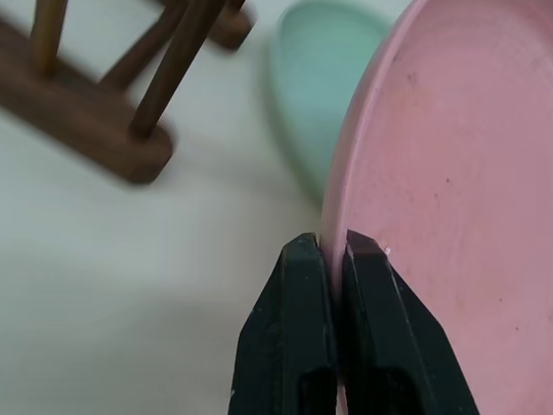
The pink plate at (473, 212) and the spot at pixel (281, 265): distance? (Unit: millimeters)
The distance is about 97 millimeters.
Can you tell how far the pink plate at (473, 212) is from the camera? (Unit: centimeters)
Roughly 14.5 centimeters from the viewpoint.
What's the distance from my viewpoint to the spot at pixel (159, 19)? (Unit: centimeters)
Maybe 22.3 centimeters.
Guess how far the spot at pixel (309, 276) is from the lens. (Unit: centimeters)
The camera is 7.4 centimeters from the spot at pixel (309, 276).
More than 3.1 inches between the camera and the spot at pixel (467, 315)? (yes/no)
yes
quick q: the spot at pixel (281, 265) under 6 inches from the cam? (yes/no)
yes
